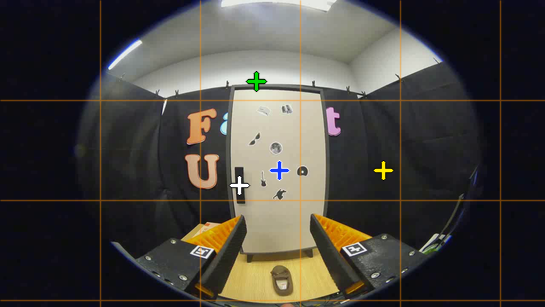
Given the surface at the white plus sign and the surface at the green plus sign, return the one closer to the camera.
The surface at the white plus sign is closer to the camera.

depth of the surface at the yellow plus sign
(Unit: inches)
33.8 in or so.

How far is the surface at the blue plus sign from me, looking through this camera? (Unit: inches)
Approximately 18.3 in.

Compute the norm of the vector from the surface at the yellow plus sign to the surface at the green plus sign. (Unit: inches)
That's roughly 55.3 in.

